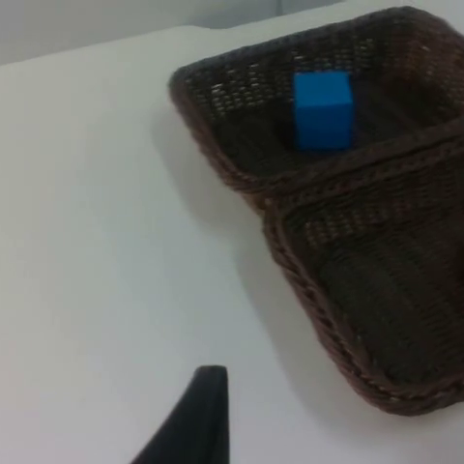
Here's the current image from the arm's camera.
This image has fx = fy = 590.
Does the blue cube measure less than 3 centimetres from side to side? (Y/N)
N
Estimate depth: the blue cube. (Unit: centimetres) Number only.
53.4
